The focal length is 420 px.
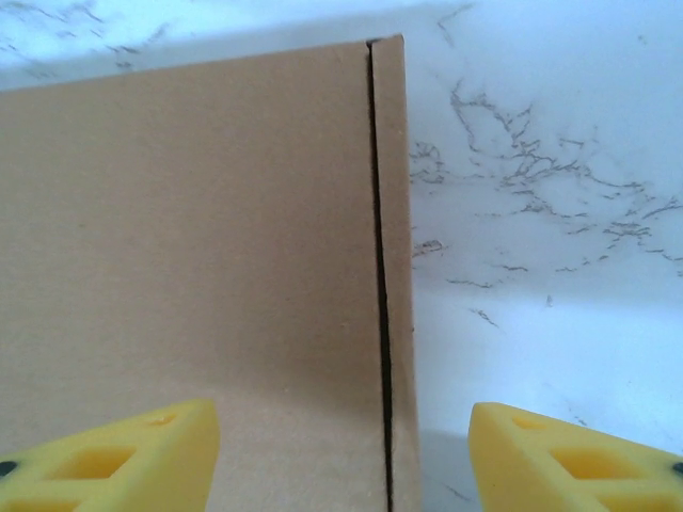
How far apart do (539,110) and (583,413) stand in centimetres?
11.3

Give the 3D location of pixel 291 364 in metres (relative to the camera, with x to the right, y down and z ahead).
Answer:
(-0.015, 0.033, 0.132)

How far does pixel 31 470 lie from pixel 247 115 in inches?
3.87

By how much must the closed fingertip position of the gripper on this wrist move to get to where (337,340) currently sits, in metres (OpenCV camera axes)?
(-0.002, -0.011, 0.034)

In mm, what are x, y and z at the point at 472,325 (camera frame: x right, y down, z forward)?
(50, 25, 161)

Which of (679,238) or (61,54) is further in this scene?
(61,54)

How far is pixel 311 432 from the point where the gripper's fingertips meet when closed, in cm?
4.7

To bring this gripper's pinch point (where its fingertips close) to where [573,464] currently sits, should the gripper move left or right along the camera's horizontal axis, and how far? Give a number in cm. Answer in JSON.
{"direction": "right", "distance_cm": 3.9}

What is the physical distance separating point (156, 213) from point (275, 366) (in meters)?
0.062

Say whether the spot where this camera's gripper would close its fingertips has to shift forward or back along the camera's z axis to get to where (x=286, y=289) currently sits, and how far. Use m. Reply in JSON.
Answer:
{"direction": "forward", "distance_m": 0.035}

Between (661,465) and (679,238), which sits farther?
(679,238)

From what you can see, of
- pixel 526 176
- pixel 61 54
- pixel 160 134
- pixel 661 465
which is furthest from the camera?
pixel 61 54

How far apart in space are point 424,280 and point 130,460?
4.74 inches

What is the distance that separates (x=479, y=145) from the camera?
15.9cm

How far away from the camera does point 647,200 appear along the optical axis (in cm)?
14.9

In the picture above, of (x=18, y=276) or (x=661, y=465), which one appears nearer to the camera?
(x=661, y=465)

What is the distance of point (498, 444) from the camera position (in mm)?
76

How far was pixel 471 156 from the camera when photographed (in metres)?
0.160

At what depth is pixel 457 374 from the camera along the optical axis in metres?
0.162

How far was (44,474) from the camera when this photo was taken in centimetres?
6.1

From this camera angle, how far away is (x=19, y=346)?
153mm

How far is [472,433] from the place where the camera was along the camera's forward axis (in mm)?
92

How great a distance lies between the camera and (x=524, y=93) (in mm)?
155

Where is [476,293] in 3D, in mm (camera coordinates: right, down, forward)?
(52, 13, 160)

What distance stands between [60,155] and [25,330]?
0.066 m

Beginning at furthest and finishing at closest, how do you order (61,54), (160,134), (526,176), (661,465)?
(61,54)
(526,176)
(160,134)
(661,465)

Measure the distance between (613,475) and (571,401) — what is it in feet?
0.324
